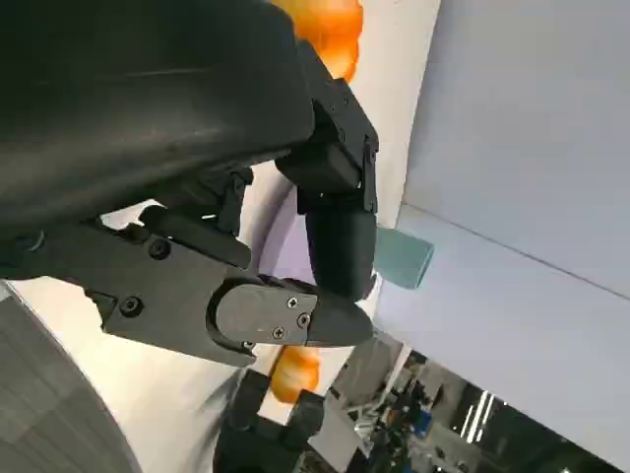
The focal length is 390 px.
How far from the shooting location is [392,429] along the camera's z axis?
2210mm

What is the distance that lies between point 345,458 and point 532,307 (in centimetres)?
167.0

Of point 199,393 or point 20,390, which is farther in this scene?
point 20,390

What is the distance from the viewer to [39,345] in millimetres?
1033

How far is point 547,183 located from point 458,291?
27.0 cm

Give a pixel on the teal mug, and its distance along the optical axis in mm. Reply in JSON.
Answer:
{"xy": [405, 259], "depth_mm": 573}

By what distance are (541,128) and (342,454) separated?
1926mm

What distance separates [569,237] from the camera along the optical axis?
0.550 m

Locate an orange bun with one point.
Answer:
(330, 26)

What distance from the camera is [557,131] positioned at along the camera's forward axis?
49.0cm

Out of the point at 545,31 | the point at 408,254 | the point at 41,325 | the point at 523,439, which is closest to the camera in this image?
the point at 41,325

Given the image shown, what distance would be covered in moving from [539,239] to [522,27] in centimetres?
29.7

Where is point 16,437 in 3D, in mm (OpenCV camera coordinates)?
(-844, 555, 1066)

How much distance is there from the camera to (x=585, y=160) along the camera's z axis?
1.599 ft

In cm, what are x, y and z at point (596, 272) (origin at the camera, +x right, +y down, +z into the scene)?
(39.6, 5.0, 55.1)

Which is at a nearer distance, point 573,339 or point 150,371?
point 150,371

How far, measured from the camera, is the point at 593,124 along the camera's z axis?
46.2 cm

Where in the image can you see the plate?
[285, 245]

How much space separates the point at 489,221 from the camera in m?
0.617

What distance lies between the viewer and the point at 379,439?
221.6cm
